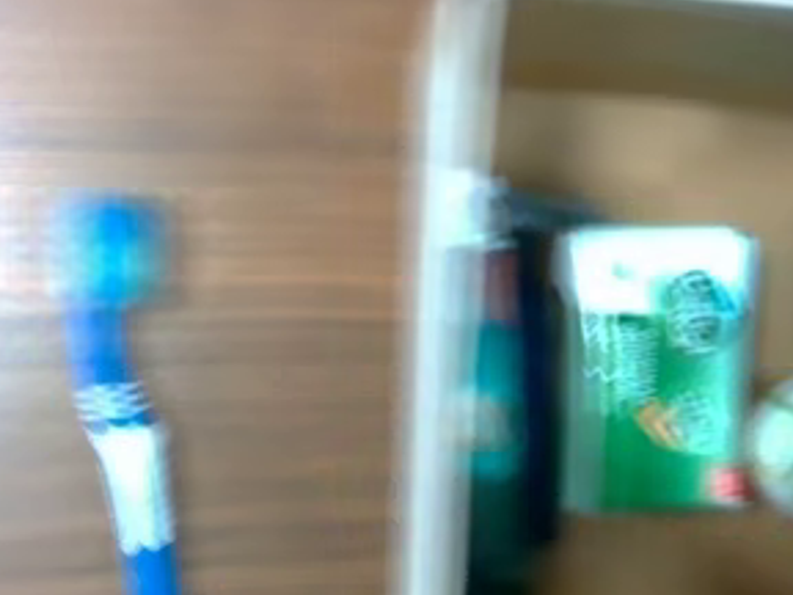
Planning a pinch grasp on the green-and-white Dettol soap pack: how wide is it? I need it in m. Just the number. 0.061
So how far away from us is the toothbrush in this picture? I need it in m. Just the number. 0.272
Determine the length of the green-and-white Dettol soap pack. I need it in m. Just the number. 0.090
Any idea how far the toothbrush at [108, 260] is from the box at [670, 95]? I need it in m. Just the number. 0.186
